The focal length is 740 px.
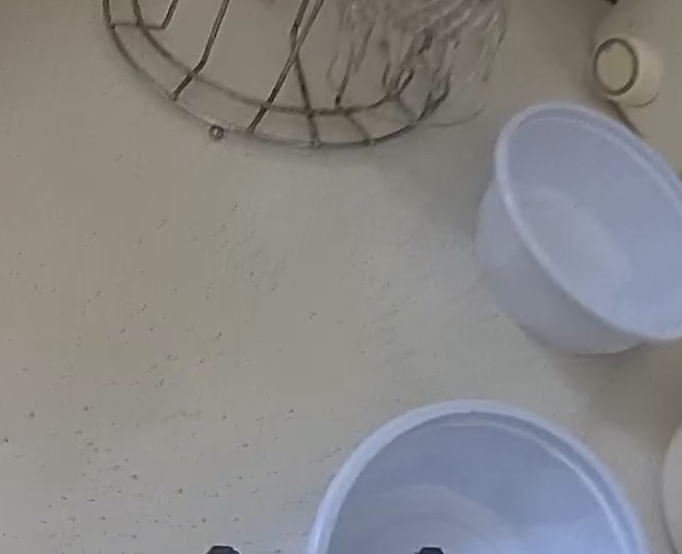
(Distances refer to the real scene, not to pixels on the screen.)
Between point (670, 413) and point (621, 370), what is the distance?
34 millimetres

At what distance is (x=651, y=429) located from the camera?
0.311m

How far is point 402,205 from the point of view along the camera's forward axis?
32.2 cm

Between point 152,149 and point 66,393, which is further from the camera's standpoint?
point 152,149

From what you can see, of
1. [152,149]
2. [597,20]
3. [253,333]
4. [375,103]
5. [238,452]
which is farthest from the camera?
[597,20]

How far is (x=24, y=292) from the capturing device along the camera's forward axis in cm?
24.2

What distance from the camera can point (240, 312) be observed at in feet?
0.878

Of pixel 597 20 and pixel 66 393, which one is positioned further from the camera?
pixel 597 20

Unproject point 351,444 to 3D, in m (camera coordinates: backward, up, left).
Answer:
(-0.256, -0.058, -0.004)

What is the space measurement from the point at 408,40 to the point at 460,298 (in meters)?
0.108

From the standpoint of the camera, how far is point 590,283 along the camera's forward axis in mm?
341

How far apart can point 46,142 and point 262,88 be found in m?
0.101

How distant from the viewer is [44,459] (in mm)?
215

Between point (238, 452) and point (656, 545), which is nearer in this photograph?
point (238, 452)

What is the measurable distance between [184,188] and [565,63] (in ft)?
0.882

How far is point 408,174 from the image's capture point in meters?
0.334

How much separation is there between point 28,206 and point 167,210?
0.054 m

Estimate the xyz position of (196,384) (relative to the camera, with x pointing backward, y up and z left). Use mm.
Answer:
(-247, -36, 49)

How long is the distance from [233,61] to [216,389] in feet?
0.529

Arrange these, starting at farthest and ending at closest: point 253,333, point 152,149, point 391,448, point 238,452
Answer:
point 152,149 → point 253,333 → point 238,452 → point 391,448

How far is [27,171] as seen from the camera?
0.267 m

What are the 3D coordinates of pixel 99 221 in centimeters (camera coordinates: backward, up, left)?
(-26.7, 2.3, 9.0)

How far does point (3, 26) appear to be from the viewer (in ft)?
0.993
